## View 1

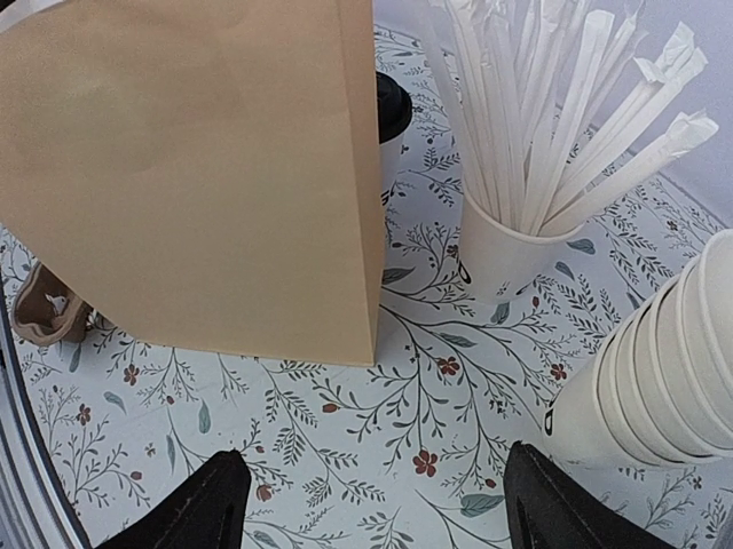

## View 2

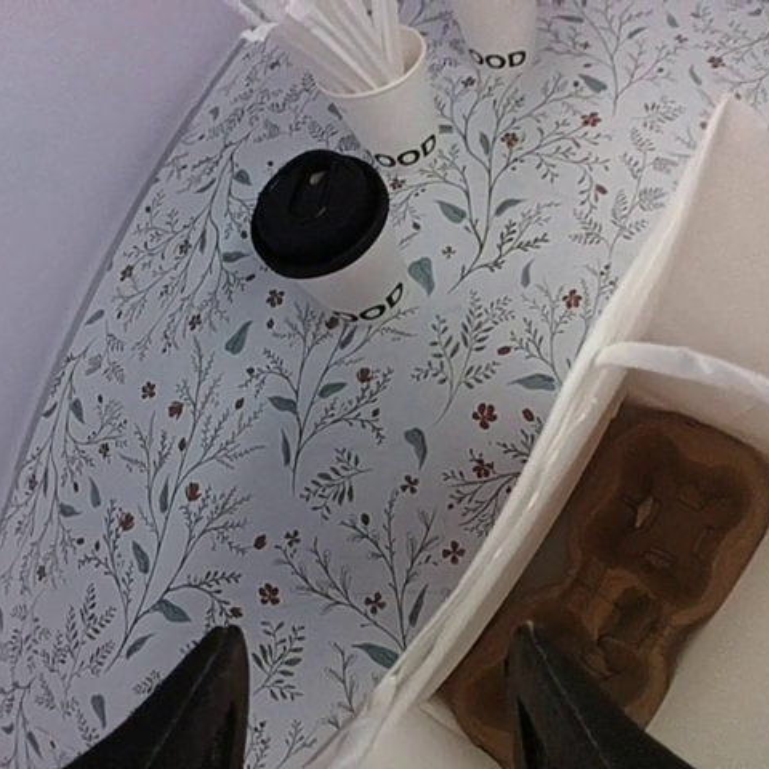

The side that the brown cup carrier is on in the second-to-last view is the left.
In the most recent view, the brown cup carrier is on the right.
